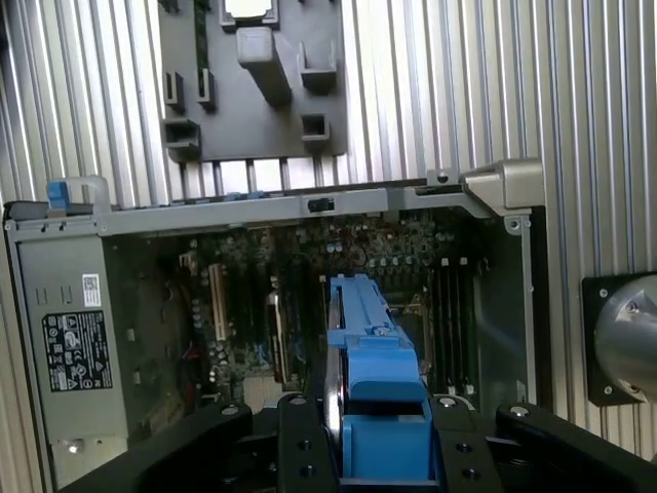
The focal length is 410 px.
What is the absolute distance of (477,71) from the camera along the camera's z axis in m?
0.462

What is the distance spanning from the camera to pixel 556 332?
49.5 centimetres

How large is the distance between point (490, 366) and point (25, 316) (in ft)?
1.448

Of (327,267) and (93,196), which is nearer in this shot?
(93,196)

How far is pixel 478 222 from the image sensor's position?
428mm

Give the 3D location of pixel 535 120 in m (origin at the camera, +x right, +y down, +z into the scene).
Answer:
(0.239, -0.152, 0.465)

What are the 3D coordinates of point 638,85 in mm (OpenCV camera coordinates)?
(357, -192, 463)

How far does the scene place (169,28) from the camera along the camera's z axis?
453 millimetres

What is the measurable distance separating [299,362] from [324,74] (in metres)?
0.322

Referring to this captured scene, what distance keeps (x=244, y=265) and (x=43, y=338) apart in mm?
204

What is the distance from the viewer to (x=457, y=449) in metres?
0.094

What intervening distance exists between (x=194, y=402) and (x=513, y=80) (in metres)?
0.512

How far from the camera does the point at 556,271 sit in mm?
484

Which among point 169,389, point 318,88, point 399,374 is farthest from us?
point 318,88

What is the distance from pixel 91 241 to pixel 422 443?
30.0 cm

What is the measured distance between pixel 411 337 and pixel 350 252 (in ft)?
0.398

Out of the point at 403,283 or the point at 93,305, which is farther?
the point at 403,283

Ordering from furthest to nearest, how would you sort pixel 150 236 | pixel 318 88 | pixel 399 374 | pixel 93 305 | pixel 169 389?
pixel 318 88 > pixel 169 389 > pixel 150 236 > pixel 93 305 > pixel 399 374

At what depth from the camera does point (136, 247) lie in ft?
1.202

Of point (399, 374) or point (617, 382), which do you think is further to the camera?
point (617, 382)

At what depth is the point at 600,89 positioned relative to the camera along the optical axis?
0.462m

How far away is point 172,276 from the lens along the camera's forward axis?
1.438 ft

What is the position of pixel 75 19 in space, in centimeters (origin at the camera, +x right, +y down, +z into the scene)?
(-29.0, -26.7, 46.1)
